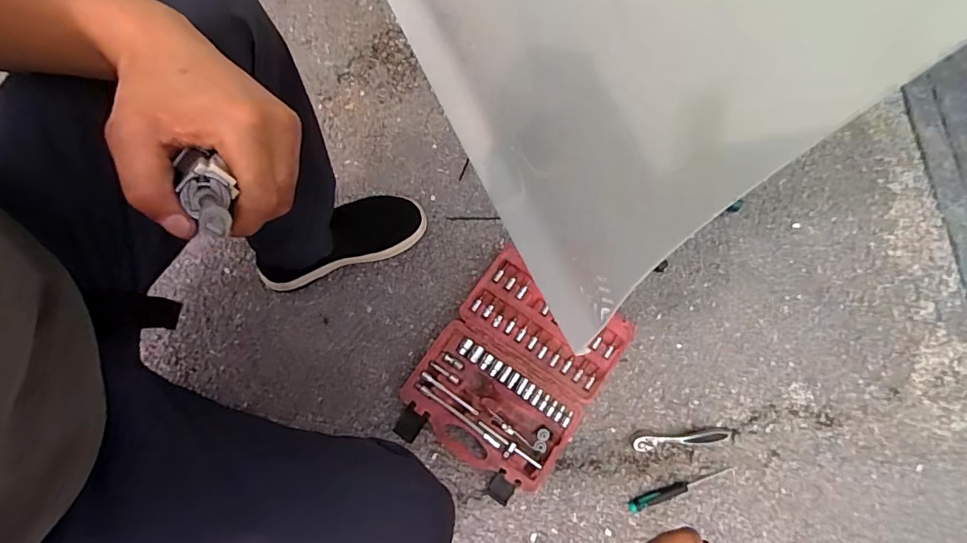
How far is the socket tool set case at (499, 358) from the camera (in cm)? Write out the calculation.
Edge pixels: (622, 316), (501, 504)
Physical size across the line of sight ≈ 34.6 cm
Size in pixels = √((622 − 501)² + (504 − 316)²) = 224 px
Focal length ≈ 500 px
Depth = focal length × physical size ÷ size in pixels = 500 × 34.6 ÷ 224 = 77.2 cm
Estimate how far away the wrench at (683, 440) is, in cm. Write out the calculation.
Edge pixels: (631, 443), (734, 433)
Physical size across the line of sight ≈ 15.4 cm
Size in pixels = √((734 − 631)² + (443 − 433)²) = 103 px
Depth = focal length × physical size ÷ size in pixels = 500 × 15.4 ÷ 103 = 74.8 cm
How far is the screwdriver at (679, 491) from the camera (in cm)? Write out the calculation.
Edge pixels: (627, 508), (733, 467)
Physical size across the line of sight ≈ 16.5 cm
Size in pixels = √((733 − 627)² + (508 − 467)²) = 114 px
Depth = focal length × physical size ÷ size in pixels = 500 × 16.5 ÷ 114 = 72.4 cm
